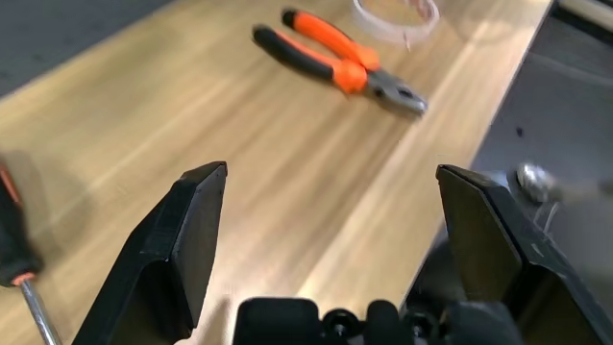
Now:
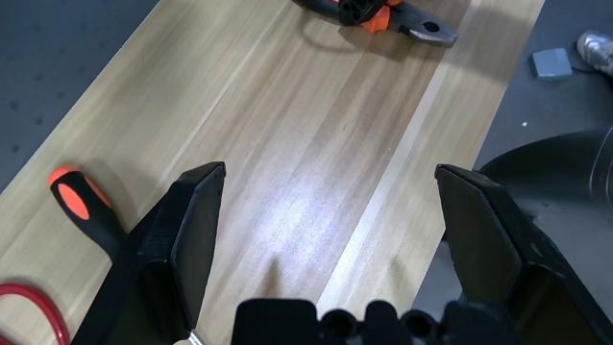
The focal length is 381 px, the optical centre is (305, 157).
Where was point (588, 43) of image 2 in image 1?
[526, 171]
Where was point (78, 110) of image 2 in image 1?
[17, 98]
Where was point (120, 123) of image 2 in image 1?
[63, 120]
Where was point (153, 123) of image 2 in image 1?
[101, 127]
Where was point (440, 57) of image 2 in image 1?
[411, 124]
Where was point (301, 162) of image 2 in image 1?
[257, 196]
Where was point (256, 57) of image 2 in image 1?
[230, 87]
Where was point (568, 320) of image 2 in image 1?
on the gripper
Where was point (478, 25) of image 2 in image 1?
[447, 104]
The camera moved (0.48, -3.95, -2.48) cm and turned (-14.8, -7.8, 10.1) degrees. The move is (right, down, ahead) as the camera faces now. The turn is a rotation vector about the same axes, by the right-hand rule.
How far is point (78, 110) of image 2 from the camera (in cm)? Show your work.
In image 1: (17, 98)
Lens distortion: small
Corrected for the turn = (17, 98) rotated by (14.8, 7.8, -10.1) degrees = (64, 49)
Disparity in y = 49 - 110 = -61 px
Pixels from centre = 49 - 157 = -108 px
Depth = (focal length · move down - pixels from centre · move ahead) / disparity = (381 · (-3.95) - (-108) · (-2.48)) / (-61) = (-1504.95 - 267.84) / (-61) = -1772.79 / (-61) = 29.1 cm
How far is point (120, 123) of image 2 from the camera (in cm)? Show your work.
In image 1: (63, 120)
Lens distortion: small
Corrected for the turn = (63, 120) rotated by (14.8, 7.8, -10.1) degrees = (111, 62)
Disparity in y = 62 - 123 = -61 px
Pixels from centre = 62 - 157 = -95 px
Depth = (focal length · move down - pixels from centre · move ahead) / disparity = (381 · (-3.95) - (-95) · (-2.48)) / (-61) = (-1504.95 - 235.6) / (-61) = -1740.55 / (-61) = 28.5 cm
